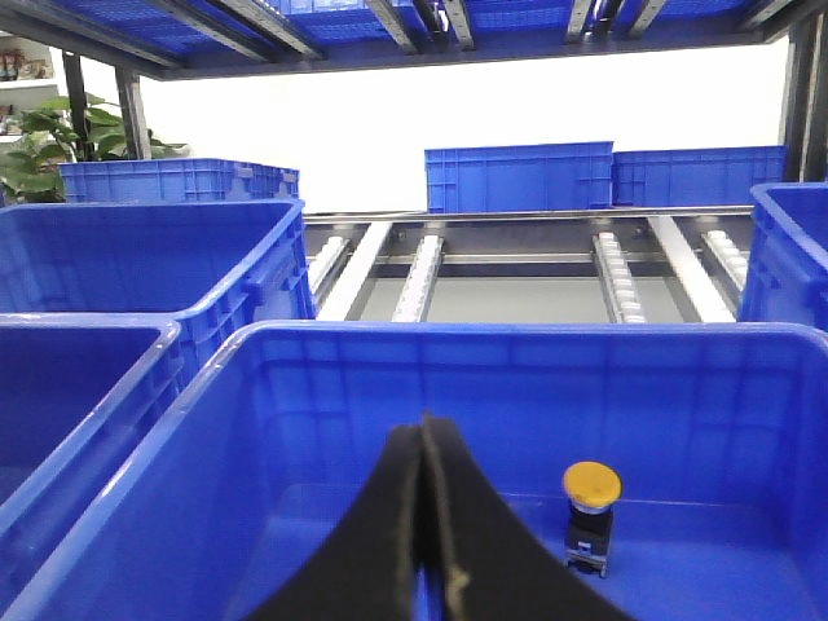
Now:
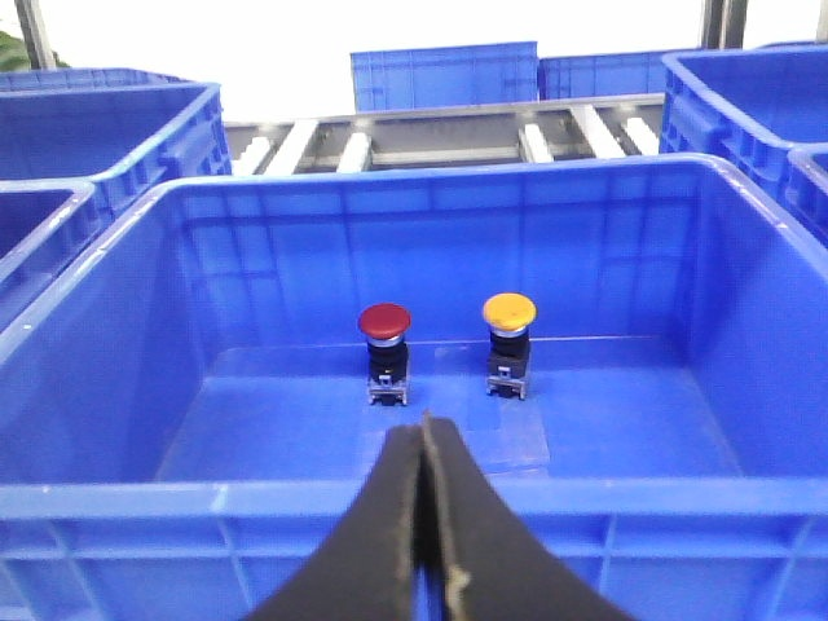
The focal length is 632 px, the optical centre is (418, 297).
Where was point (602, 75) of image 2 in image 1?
[678, 171]
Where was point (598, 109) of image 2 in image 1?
[676, 218]
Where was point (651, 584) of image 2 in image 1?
out of view
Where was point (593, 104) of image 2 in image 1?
[671, 213]
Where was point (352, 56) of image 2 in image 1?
[426, 152]
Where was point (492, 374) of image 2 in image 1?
[570, 547]
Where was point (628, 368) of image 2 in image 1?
[720, 545]
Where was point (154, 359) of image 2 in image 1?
[223, 510]
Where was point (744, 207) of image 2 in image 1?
out of view
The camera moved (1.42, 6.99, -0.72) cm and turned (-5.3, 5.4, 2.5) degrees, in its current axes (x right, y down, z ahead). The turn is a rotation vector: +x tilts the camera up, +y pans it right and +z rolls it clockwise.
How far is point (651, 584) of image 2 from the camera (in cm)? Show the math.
Match in image 1: out of view, so can't triangulate
Depth by eye ≈ 23.7 cm
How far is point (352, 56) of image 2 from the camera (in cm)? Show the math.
Match in image 1: (426, 152)
Lens distortion: small
With the camera's turn undone = (426, 152) rotated by (5.3, -5.4, -2.5) degrees = (358, 89)
Parallax in y = 89 − 56 = 33 px
Pixels from centre = 89 − 297 = -208 px
Depth = (focal length × move down − pixels from centre × move ahead) ÷ parallax = (632 × 6.99 − (-208) × (-0.72)) ÷ 33 = (4417.68 − 149.76) ÷ 33 = 4267.92 ÷ 33 = 129.3 cm
